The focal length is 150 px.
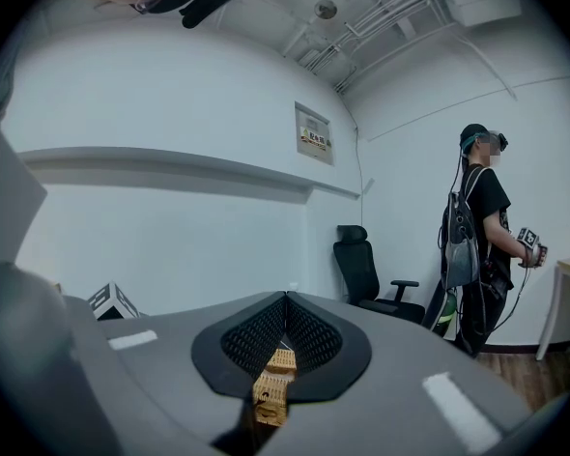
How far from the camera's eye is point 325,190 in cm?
117.2

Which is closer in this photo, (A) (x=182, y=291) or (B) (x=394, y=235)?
(A) (x=182, y=291)

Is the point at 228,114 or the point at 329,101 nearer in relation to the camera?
the point at 228,114

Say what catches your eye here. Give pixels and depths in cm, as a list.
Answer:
- wall sign (314, 135): 114.5 cm

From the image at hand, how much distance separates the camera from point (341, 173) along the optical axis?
1.24 m

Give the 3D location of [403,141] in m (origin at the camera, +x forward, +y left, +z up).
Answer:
(1.039, -1.158, 0.835)

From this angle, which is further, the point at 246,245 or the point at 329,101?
the point at 329,101

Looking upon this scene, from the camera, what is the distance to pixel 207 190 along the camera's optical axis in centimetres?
78.2

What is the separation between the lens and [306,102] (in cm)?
108.0

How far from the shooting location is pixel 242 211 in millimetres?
896

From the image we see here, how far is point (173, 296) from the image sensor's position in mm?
643

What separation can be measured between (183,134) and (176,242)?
0.57 m

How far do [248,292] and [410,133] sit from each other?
6.375ft

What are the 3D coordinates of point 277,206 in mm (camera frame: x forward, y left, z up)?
(1040, 53, 158)

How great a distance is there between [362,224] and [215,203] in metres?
1.44

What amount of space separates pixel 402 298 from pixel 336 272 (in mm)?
708

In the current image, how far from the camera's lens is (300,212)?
1154 mm

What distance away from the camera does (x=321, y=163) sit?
109.7 centimetres
